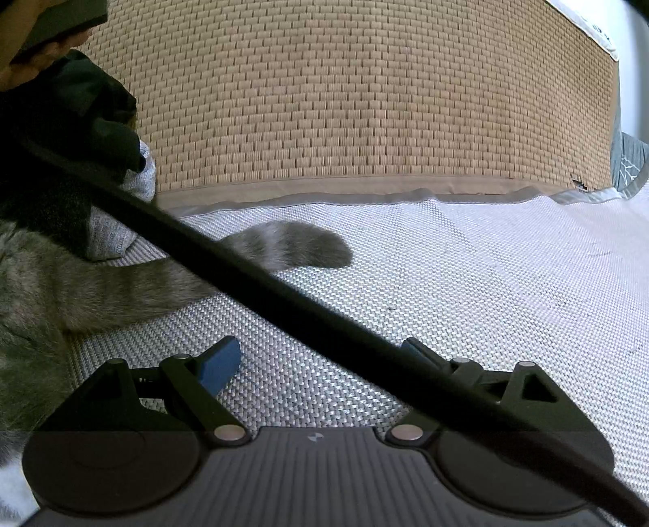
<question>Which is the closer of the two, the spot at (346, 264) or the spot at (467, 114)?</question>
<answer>The nearer one is the spot at (346, 264).</answer>
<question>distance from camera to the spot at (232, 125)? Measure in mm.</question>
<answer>It's 348 mm away.</answer>
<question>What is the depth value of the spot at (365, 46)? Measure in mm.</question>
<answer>317 mm.</answer>
